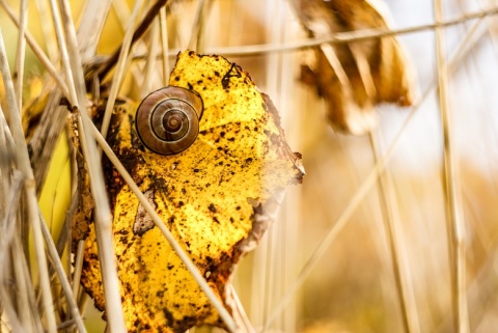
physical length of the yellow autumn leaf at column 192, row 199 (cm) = 7.8
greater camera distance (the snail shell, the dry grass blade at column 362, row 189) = dry grass blade
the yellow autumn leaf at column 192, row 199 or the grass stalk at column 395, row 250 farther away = grass stalk
